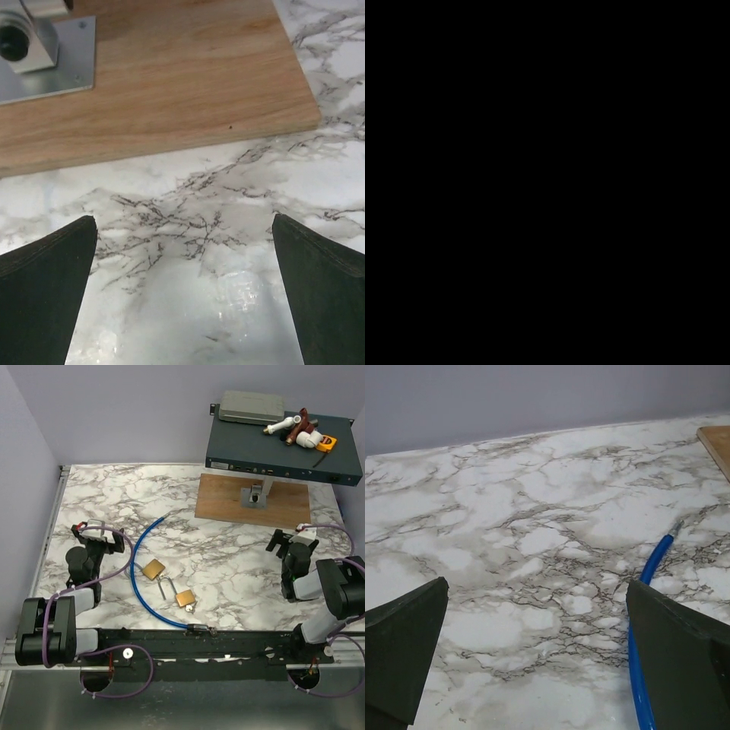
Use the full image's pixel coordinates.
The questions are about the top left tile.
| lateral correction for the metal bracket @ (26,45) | Left |
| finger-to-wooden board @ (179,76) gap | 14.9 cm |
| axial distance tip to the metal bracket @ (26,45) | 14.6 cm |
